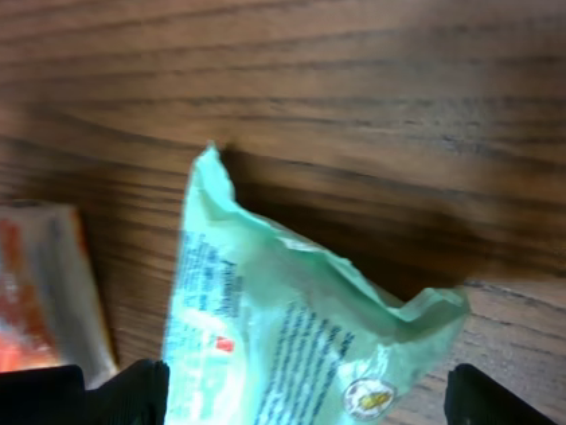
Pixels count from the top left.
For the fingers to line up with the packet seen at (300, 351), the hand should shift 0.002 m left.
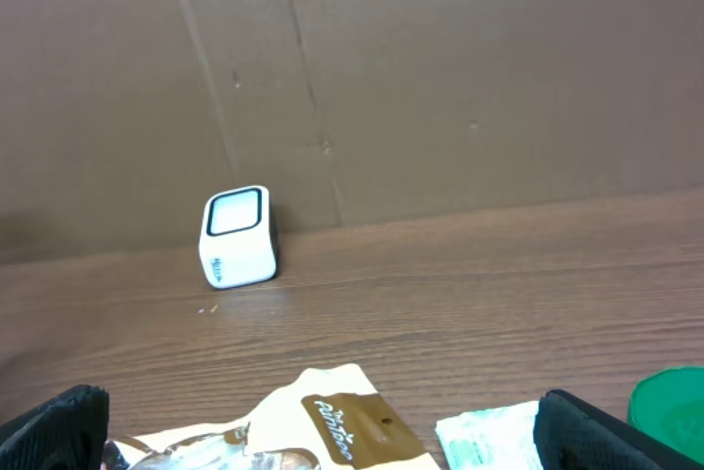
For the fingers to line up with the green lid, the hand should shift 0.157 m right.
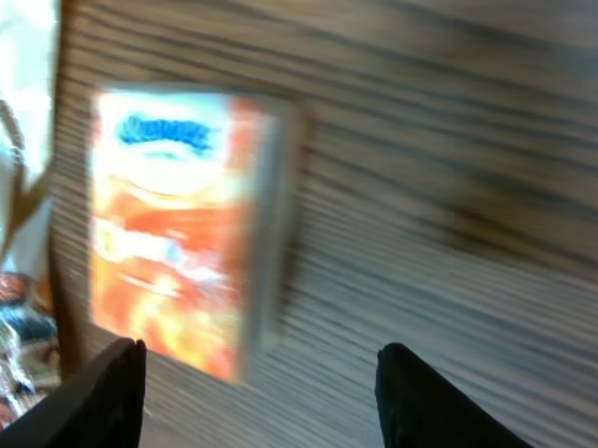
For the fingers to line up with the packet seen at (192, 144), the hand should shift 0.017 m left.
